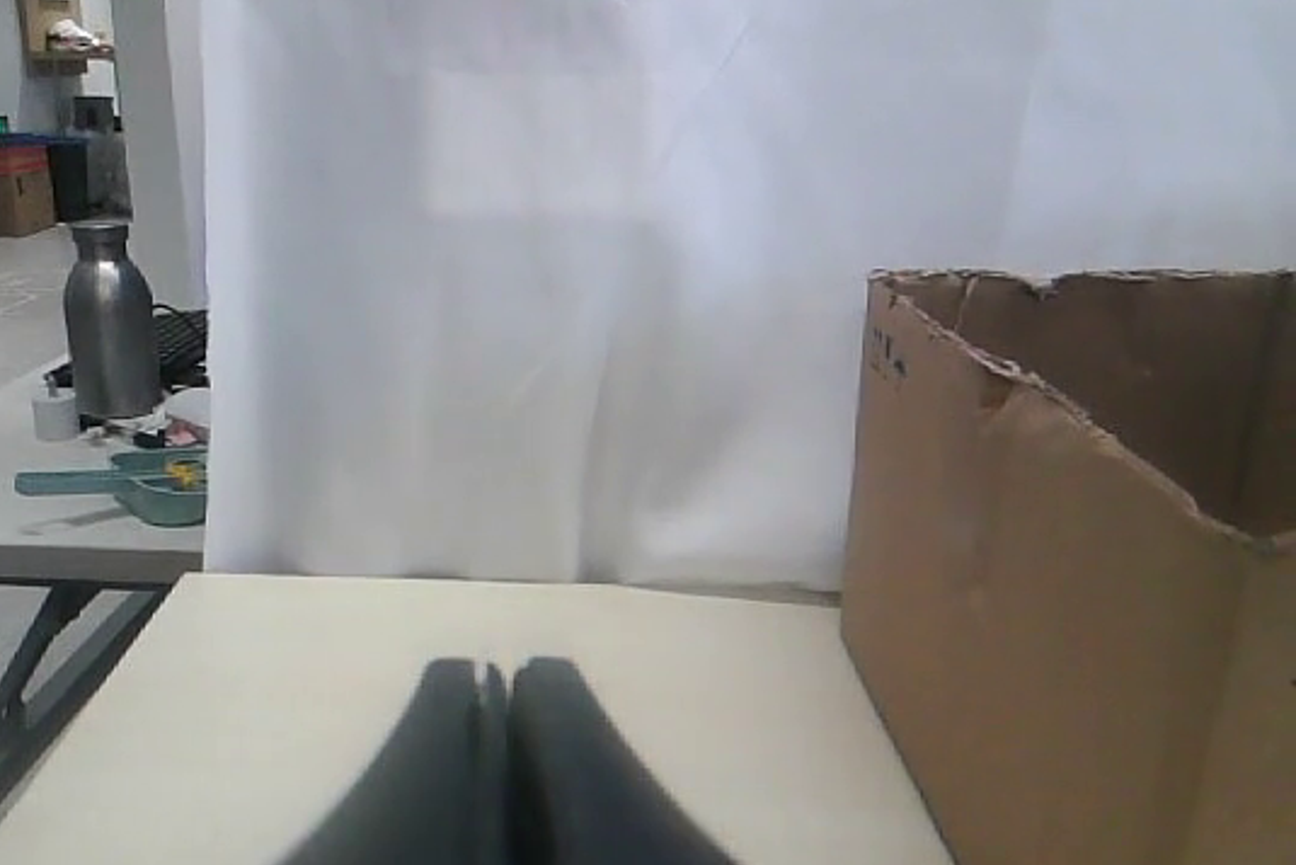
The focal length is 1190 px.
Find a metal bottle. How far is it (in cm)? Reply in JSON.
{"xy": [110, 304], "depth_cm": 88.3}
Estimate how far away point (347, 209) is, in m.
0.615
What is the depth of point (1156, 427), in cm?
61.2
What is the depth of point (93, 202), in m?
3.517
